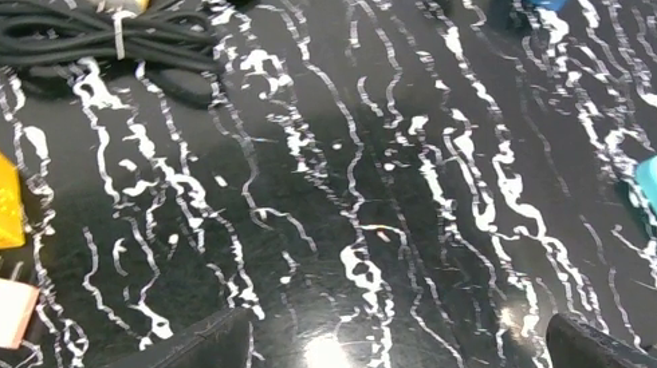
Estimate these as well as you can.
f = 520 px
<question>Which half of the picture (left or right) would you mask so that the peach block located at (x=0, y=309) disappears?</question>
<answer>left</answer>
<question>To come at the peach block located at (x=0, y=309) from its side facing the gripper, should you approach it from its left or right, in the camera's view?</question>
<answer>right</answer>
